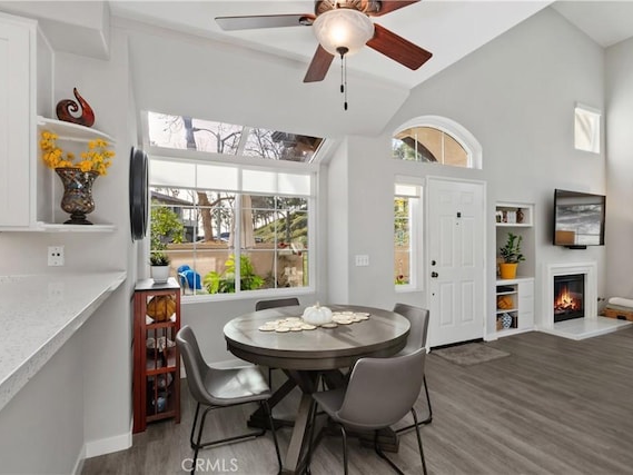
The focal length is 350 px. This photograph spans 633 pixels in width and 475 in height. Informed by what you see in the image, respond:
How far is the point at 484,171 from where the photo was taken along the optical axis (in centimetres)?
455

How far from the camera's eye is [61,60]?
2.19 metres

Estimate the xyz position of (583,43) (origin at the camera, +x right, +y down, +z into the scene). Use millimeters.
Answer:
(4529, -3279, 5746)

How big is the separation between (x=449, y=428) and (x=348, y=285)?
1615 mm

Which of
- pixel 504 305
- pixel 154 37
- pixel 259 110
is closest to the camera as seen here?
pixel 154 37

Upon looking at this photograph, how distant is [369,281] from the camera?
3.80m

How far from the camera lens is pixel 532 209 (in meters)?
5.04

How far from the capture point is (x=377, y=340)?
6.40 feet

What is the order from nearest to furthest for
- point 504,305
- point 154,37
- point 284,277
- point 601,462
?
point 601,462 < point 154,37 < point 284,277 < point 504,305

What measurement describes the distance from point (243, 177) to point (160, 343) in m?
1.86

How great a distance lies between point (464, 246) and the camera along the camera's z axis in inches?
174

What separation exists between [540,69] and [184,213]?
5439 mm

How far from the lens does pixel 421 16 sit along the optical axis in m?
2.34

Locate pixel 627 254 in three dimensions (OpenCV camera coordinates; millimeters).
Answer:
(5244, 282, 5671)

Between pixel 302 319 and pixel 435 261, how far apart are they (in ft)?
7.70

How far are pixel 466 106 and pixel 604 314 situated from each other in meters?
4.43

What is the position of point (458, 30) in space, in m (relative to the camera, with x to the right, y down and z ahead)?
(1.03, -1.49, 2.47)

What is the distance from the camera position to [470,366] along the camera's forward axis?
3.63 meters

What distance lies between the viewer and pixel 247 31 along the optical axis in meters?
2.53

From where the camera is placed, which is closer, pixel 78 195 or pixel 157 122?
pixel 78 195

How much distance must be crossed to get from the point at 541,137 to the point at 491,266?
2201 mm

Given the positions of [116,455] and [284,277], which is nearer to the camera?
[116,455]

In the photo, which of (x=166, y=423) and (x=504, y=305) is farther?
(x=504, y=305)
